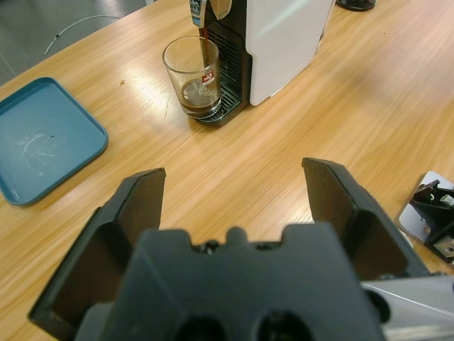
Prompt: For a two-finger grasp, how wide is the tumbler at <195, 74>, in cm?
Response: 6.6 cm

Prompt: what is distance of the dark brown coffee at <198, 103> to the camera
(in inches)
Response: 11.9 in

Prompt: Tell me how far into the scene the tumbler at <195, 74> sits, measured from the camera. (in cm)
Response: 25.7 cm

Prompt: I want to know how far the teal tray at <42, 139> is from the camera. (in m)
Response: 0.344 m

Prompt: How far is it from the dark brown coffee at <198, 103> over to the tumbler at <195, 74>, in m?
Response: 0.049 m

